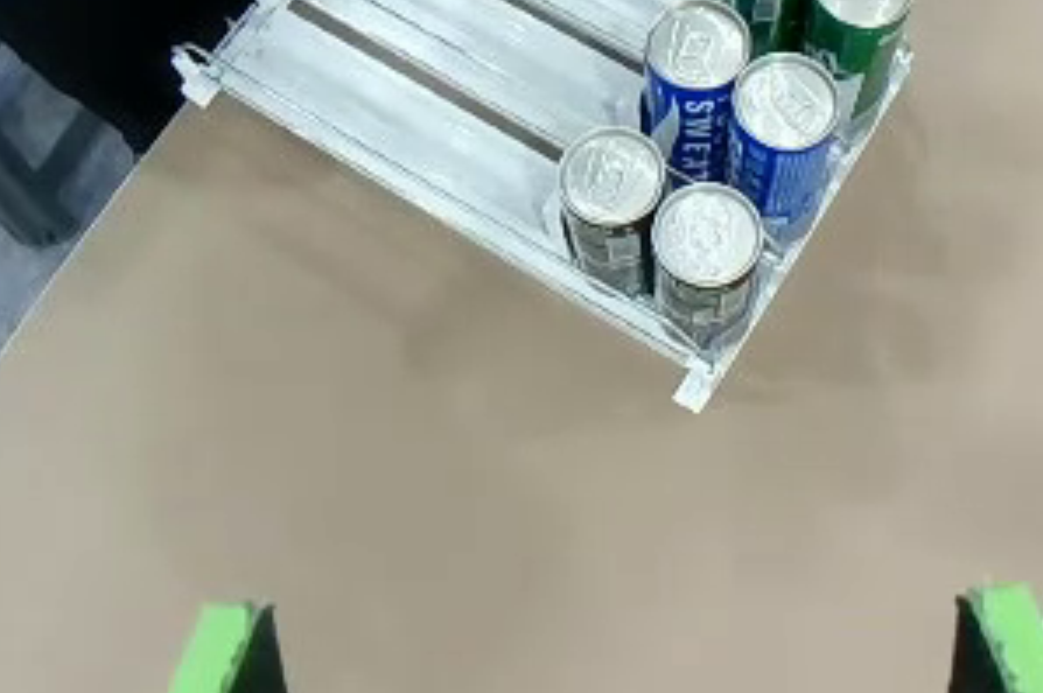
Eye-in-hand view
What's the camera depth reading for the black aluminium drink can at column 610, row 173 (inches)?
23.7 inches
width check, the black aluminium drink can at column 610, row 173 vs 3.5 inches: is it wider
no
